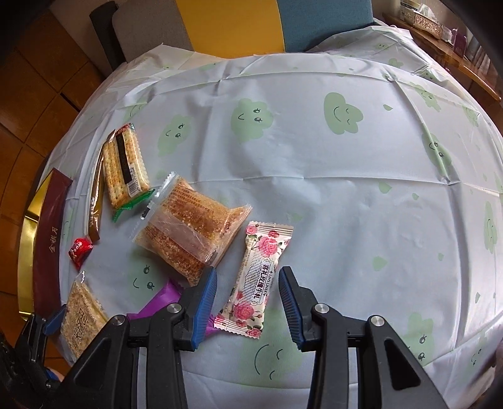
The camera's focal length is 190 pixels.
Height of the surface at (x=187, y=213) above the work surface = 2 centimetres.
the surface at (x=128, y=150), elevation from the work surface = 3 centimetres.
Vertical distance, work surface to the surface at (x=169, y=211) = 2 centimetres.
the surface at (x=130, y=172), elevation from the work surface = 2 centimetres.
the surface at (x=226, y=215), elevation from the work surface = 2 centimetres.
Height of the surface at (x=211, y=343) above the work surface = 0 centimetres.
